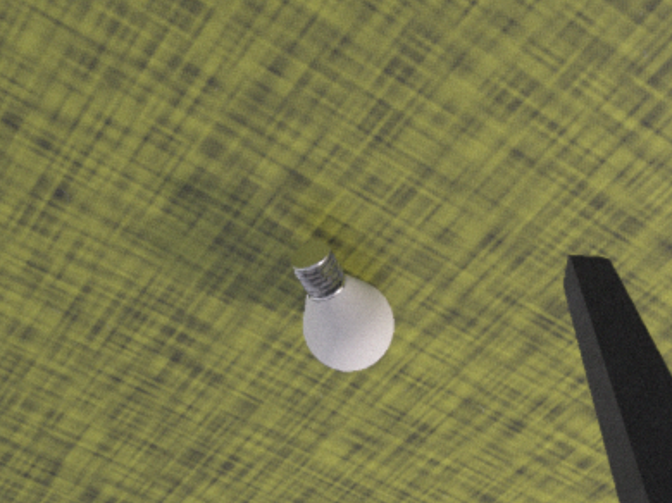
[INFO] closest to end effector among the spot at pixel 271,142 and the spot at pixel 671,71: The spot at pixel 271,142
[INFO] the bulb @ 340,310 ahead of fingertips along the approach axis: 4in
